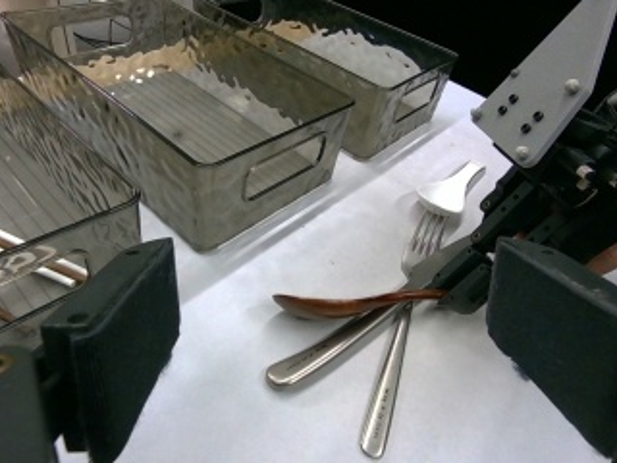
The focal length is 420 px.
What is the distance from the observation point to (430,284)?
0.948 feet

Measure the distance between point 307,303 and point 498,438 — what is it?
13.1cm

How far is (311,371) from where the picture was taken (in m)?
0.237

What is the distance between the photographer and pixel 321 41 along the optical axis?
54.2 centimetres

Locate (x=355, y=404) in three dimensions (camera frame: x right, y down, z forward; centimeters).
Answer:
(2.6, 9.7, 23.4)

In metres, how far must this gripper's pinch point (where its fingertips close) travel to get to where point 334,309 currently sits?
0.148

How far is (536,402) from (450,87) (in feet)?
1.454

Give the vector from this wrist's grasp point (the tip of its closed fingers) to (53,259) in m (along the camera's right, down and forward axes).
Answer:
(-0.125, 0.005, 0.076)

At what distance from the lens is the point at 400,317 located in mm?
279

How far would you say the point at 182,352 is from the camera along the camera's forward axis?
0.237 metres

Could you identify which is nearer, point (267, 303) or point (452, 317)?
point (267, 303)

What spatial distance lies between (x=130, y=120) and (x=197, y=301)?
0.407 feet

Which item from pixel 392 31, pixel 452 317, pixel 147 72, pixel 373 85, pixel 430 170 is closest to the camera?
pixel 452 317

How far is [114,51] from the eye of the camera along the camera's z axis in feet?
1.374

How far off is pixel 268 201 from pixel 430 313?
14.1cm

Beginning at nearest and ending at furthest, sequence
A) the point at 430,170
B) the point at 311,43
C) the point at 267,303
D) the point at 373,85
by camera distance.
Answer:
the point at 267,303, the point at 373,85, the point at 430,170, the point at 311,43

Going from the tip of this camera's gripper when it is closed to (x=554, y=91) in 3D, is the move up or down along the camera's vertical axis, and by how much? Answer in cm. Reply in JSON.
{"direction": "up", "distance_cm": 7.0}

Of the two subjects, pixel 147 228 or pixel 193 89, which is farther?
pixel 193 89

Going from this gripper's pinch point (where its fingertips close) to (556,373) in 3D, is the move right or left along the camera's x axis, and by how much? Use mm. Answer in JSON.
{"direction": "right", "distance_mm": 38}

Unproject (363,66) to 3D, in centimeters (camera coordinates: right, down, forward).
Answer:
(6.8, -20.4, 51.9)

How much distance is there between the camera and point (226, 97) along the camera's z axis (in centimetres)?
42.7

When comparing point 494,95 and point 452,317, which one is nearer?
point 494,95

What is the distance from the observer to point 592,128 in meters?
0.189

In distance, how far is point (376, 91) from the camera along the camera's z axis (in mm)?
361

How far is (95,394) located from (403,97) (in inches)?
14.81

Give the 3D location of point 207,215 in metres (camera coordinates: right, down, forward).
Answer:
(-0.064, -0.010, 0.265)

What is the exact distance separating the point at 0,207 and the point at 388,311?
27.4 cm
